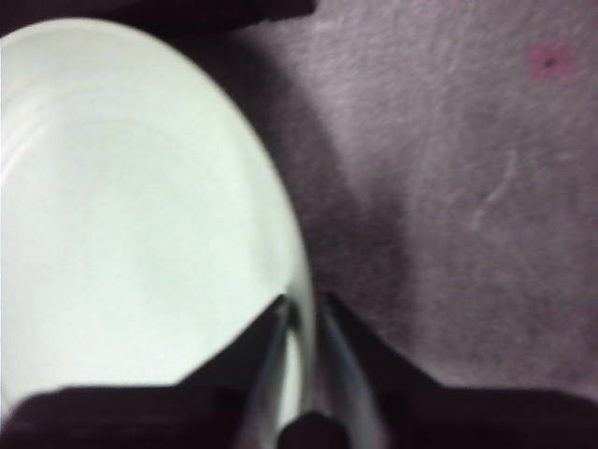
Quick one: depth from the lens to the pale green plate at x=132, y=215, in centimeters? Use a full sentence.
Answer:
The distance between the lens and the pale green plate at x=132, y=215 is 16.5 cm.
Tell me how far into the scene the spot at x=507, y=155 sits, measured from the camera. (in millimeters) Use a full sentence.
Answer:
From the lens, the spot at x=507, y=155 is about 119 mm away.
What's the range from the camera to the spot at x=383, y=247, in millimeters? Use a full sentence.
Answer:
In this image, the depth of the spot at x=383, y=247 is roughly 134 mm.
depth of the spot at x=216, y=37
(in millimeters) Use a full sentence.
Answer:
From the viewpoint of this photo, the spot at x=216, y=37 is 157 mm away.
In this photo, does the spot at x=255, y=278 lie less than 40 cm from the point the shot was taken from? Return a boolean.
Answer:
true
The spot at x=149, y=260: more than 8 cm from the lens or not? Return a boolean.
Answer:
true
